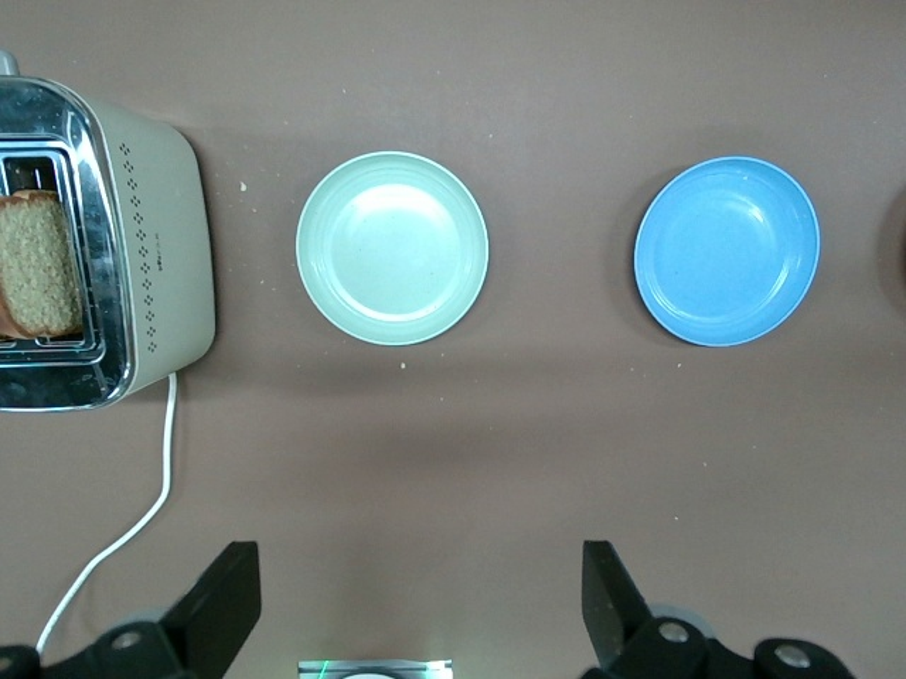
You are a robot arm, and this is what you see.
The toaster is the destination. Which way should the blue plate at pixel 728,244 be pushed: left or right?
left
Does the blue plate at pixel 728,244 come in narrower than 9.6 in? Answer yes or no.
yes
